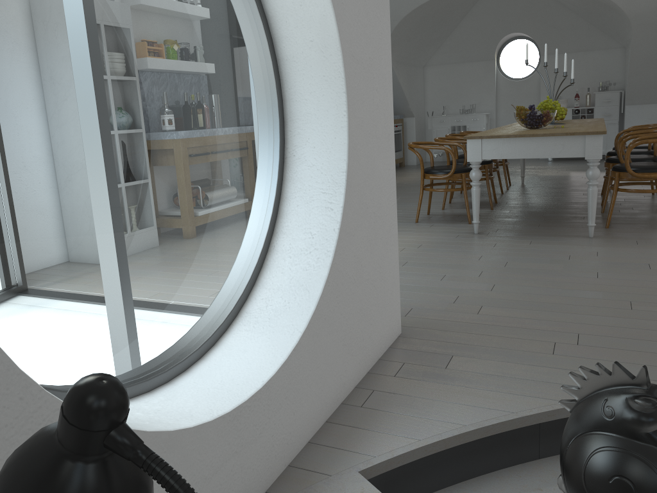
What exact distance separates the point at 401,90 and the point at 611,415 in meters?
9.27

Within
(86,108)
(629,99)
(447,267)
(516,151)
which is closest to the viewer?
(447,267)

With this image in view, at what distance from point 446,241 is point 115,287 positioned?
49.3 feet

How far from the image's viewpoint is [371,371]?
228 cm

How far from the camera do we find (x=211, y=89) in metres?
35.1

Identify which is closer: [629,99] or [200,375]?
[200,375]

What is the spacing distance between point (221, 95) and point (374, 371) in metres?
34.7

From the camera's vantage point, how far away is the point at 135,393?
1.48 meters

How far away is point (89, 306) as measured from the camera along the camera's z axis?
18.2m

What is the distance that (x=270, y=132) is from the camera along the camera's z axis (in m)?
17.5

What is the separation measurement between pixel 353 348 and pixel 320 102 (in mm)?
918

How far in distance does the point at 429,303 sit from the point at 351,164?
1.25m

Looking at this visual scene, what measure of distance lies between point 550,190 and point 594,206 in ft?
8.49

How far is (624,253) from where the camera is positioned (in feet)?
12.5

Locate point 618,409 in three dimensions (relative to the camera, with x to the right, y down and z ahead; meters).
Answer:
(0.69, 0.43, 1.35)

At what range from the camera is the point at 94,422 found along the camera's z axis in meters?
0.56

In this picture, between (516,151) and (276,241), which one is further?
(516,151)

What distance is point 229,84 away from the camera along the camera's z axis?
34.9m

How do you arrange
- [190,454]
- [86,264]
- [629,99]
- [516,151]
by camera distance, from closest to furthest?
[190,454]
[516,151]
[629,99]
[86,264]

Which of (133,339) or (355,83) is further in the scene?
(133,339)

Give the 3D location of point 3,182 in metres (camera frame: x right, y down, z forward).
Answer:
(-10.23, -1.47, 17.90)

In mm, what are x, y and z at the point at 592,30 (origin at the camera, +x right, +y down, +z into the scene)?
(4462, -3360, 9612)

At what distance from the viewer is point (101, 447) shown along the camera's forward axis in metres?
0.58
